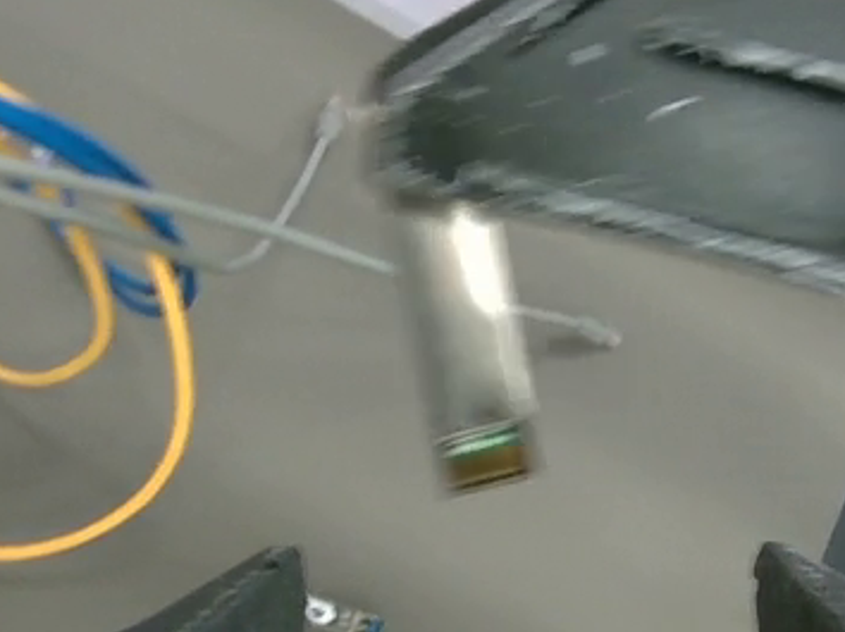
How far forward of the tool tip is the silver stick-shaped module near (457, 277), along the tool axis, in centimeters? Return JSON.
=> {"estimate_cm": 1.5}
